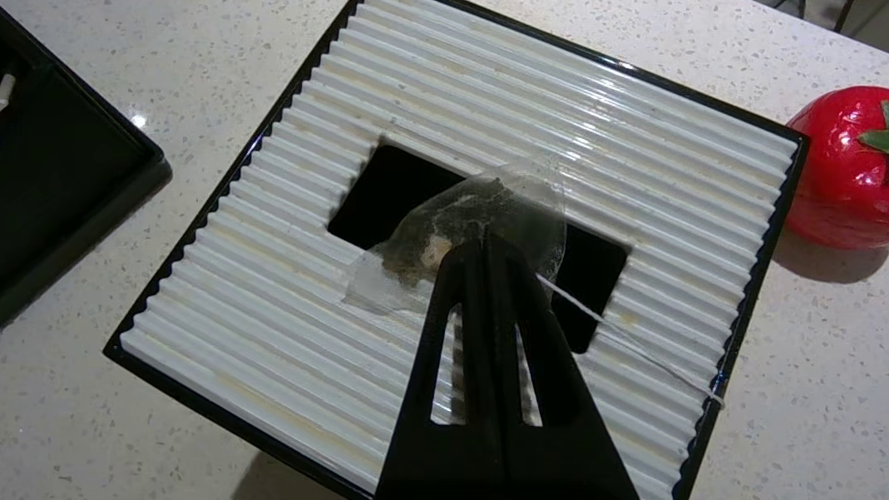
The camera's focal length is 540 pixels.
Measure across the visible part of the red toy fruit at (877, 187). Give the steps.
Real size ~ 7.8 cm
Edges: (875, 247), (883, 88)
Size in pixels = sqrt((883 - 875)**2 + (247 - 88)**2) = 159 px
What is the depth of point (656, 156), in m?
0.140
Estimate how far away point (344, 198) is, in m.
0.140
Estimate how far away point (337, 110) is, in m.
0.148
